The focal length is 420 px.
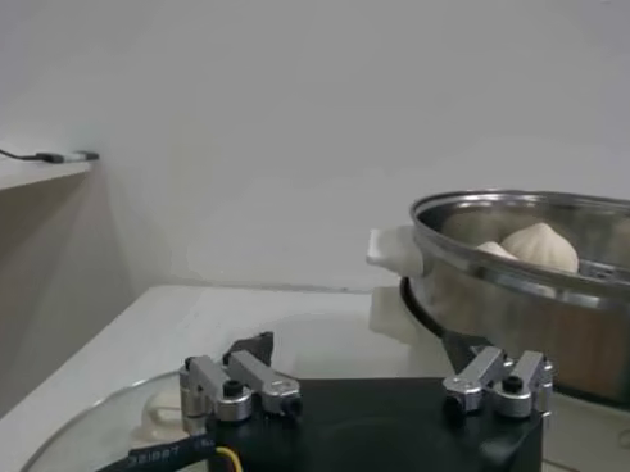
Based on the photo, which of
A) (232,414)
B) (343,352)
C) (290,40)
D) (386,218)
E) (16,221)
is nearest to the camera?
(232,414)

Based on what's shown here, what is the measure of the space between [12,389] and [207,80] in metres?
0.710

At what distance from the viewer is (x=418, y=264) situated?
1.057 feet

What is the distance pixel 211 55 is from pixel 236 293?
375mm

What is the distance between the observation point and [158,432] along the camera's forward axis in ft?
1.234

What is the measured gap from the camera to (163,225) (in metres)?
0.726

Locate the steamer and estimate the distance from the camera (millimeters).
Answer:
(590, 309), 220 millimeters

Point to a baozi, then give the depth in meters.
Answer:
[539, 245], 0.397 meters

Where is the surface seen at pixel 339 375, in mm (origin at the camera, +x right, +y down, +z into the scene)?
(30, 166, 500)

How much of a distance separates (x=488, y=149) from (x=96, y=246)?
67.3 centimetres

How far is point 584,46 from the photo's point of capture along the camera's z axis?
59.0 cm

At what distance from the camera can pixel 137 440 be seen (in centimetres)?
39.4

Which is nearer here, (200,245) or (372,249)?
(372,249)

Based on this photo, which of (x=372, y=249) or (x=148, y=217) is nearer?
(x=372, y=249)

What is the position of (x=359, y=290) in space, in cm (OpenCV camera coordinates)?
(7.9, 9.4, 72.8)

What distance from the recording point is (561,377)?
23.8cm

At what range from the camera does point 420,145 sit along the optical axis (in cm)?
65.1

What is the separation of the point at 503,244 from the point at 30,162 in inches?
25.24

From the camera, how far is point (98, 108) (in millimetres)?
682
